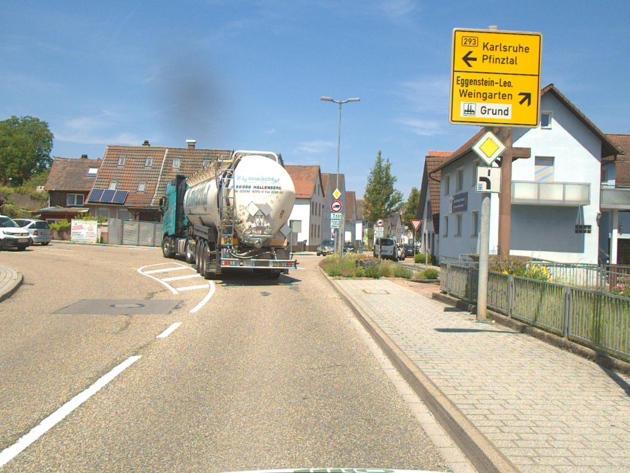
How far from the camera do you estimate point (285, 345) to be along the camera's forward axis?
29.6ft

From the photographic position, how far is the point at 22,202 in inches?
2783

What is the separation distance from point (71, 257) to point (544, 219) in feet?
75.7

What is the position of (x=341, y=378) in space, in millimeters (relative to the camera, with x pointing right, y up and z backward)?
(279, -1447, -6785)

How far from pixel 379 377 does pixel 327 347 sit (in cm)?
199

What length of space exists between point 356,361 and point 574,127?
27.4 m

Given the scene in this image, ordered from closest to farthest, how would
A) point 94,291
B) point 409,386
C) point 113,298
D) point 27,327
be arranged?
point 409,386 → point 27,327 → point 113,298 → point 94,291

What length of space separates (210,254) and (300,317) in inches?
348

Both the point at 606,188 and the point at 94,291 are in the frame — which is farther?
the point at 606,188

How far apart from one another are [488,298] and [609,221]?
90.8 feet

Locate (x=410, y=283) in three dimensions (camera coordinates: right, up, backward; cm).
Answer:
(285, -134, -1904)

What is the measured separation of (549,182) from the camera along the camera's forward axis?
1176 inches

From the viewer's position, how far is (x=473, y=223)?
34.5 metres

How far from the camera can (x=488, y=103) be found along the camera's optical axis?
10502mm

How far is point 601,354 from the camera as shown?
7.22 m

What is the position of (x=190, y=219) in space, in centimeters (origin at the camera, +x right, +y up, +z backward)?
(-564, 74, -2881)

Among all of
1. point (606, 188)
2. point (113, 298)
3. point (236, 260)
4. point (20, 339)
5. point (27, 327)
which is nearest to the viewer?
point (20, 339)

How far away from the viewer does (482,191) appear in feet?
34.7

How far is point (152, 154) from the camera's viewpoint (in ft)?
186

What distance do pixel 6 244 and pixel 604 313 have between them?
104 feet

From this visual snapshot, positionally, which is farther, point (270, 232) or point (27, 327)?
point (270, 232)

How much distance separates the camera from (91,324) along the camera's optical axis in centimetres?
1076

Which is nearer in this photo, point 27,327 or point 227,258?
point 27,327
